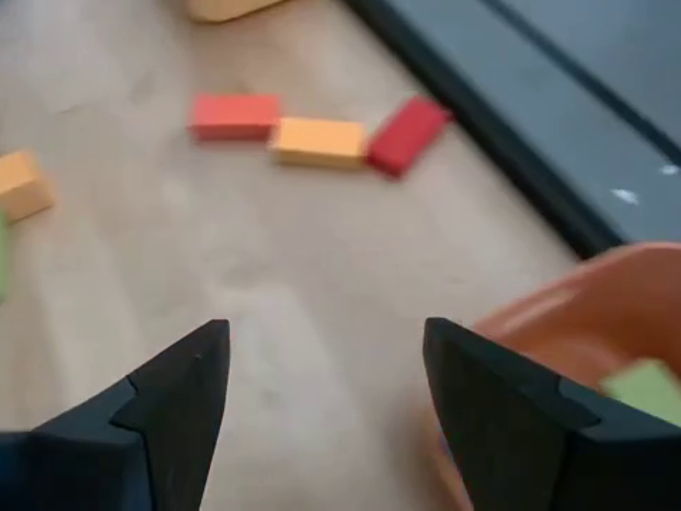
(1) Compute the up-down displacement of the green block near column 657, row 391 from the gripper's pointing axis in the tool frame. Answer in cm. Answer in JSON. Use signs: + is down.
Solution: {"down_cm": 7.5}
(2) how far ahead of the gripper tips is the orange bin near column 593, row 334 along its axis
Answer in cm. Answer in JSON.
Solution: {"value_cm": 11.9}
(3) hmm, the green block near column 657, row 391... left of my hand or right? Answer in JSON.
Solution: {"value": "right"}
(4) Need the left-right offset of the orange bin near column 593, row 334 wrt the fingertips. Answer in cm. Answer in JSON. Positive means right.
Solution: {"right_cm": 15.5}
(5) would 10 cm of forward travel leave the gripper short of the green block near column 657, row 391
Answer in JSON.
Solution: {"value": false}
